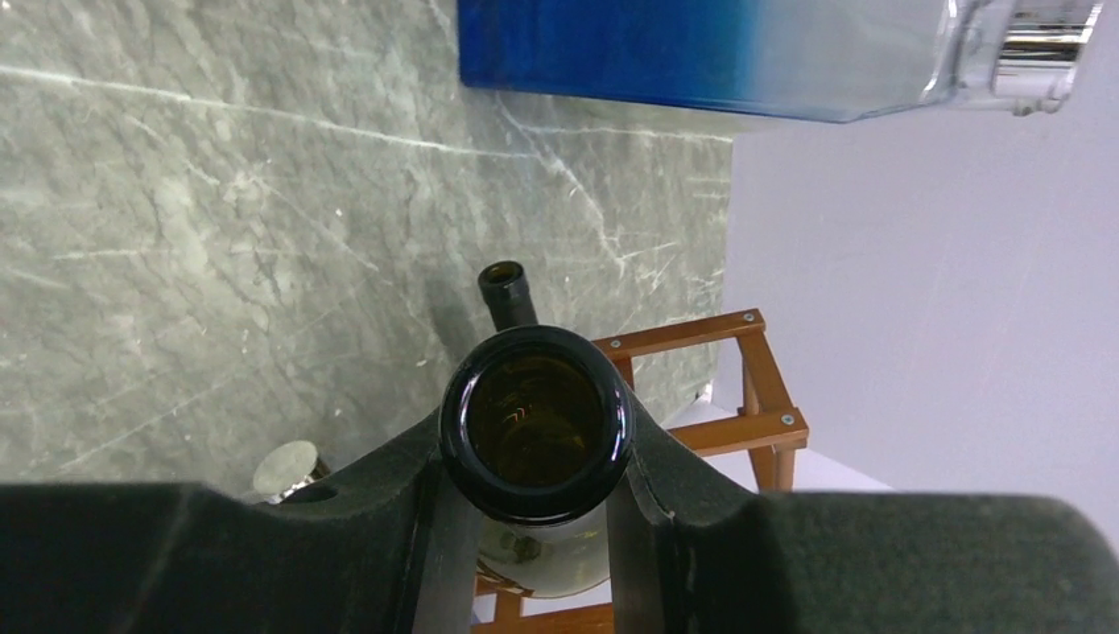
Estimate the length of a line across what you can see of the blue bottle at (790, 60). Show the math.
Physical span ≈ 30.4 cm
Edge pixels: (461, 60), (1077, 60)
Span in the image = 1077 − 461 = 616 px
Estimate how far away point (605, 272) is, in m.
0.548
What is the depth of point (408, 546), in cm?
6.5
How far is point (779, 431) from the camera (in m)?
0.340
